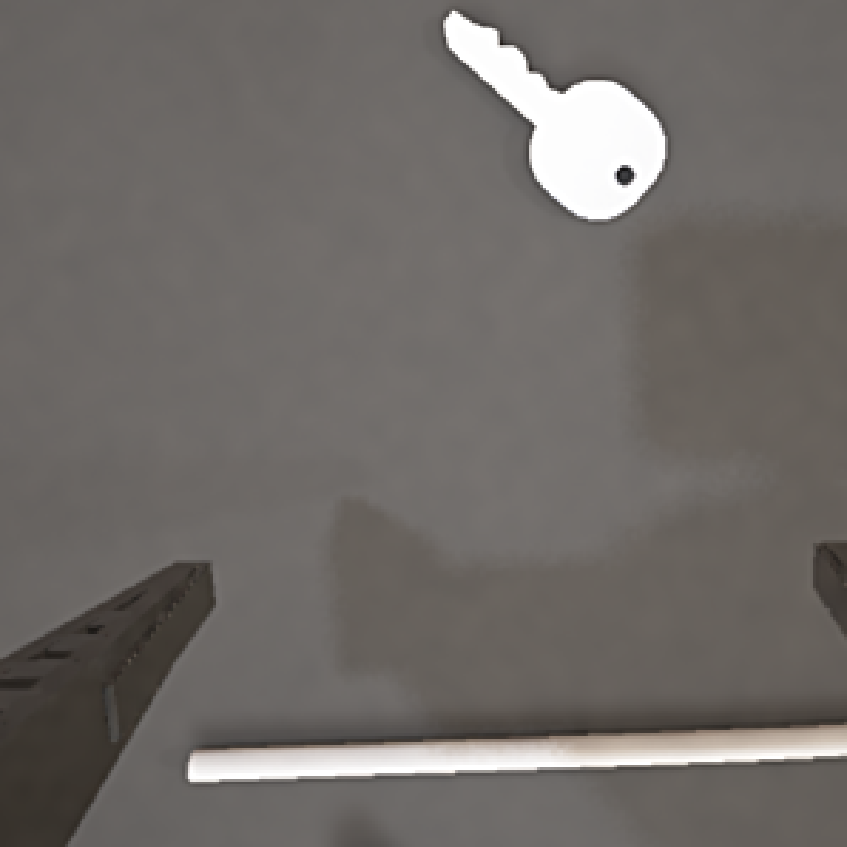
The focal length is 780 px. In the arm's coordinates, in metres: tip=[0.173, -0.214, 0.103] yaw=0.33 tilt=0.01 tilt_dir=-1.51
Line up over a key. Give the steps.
Key: at (572, 126)
Going straight down, the gripper lands at: (520, 445)
Offset right in the picture ≈ 0.011 m
Offset up in the picture ≈ 0.059 m
Picture right, in the arm's axes = (cos(yaw), sin(yaw)) = (cos(0.33), sin(0.33)) = (0.946, 0.324)
Picture up, in the arm's axes = (-sin(yaw), cos(yaw)) = (-0.324, 0.946)
Move = offset right × picture right + offset up × picture up = 0.011 × (0.946, 0.324) + 0.059 × (-0.324, 0.946) = (-0.009, 0.059) m
Target = tip + move = (0.173, -0.214) + (-0.009, 0.059) = (0.164, -0.155) m
Distance to move = √((-0.009)² + 0.059²) = 0.060 m
Lined up before moving (within 0.02 m)? 0.060 ≥ 0.02, so no
